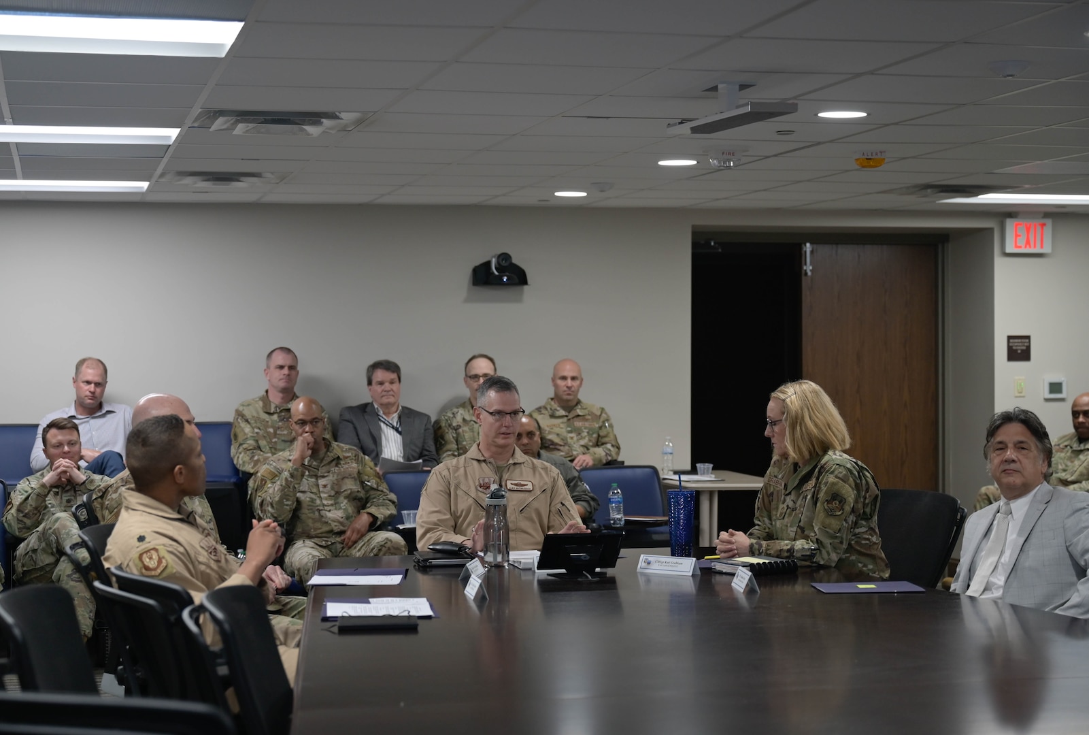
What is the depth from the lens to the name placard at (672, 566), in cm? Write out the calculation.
Opposite edges: (638, 563), (698, 567)
Actual span parallel to the image plane ≈ 19.9 cm
Span in pixels = sqrt((698 - 638)^2 + (567 - 563)^2) = 60 px
Focal length ≈ 1100 px
Distance = focal length * actual span / span in pixels = 1100 * 19.9 / 60 = 364.8 cm
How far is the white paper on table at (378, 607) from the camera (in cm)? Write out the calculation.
Opposite edges: (323, 608), (431, 607)
Actual span parallel to the image plane ≈ 28.4 cm
Span in pixels = sqrt((431 - 323)^2 + (608 - 607)^2) = 108 px
Distance = focal length * actual span / span in pixels = 1100 * 28.4 / 108 = 289.3 cm
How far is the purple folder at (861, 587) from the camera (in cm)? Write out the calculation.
Opposite edges: (812, 587), (922, 587)
Actual span parallel to the image plane ≈ 32.7 cm
Span in pixels = 922 - 812 = 110 px
Distance = focal length * actual span / span in pixels = 1100 * 32.7 / 110 = 327.0 cm
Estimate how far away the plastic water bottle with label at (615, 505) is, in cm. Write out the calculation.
Opposite edges: (614, 482), (617, 527)
Actual span parallel to the image plane ≈ 26.7 cm
Span in pixels = sqrt((617 - 614)^2 + (527 - 482)^2) = 45 px
Distance = focal length * actual span / span in pixels = 1100 * 26.7 / 45 = 652.7 cm
